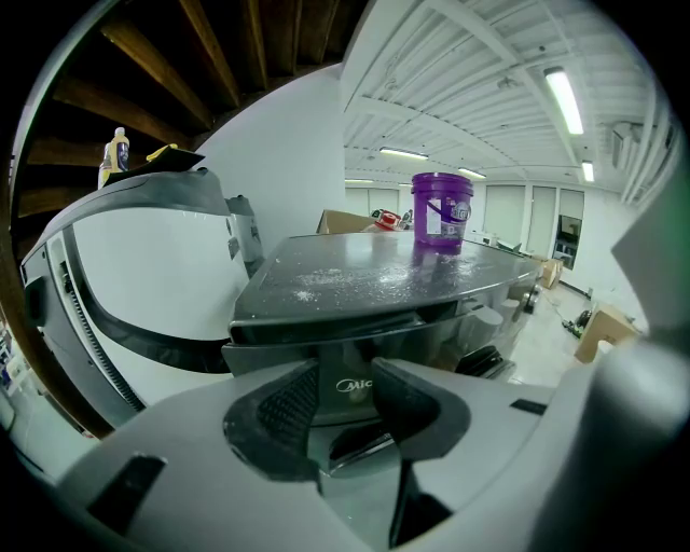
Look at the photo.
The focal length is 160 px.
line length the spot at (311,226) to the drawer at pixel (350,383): 1499 millimeters
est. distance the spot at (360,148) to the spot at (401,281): 4593 millimeters
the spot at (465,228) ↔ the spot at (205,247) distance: 635 millimeters
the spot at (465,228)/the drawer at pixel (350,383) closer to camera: the drawer at pixel (350,383)
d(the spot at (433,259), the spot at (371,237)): 272 millimeters
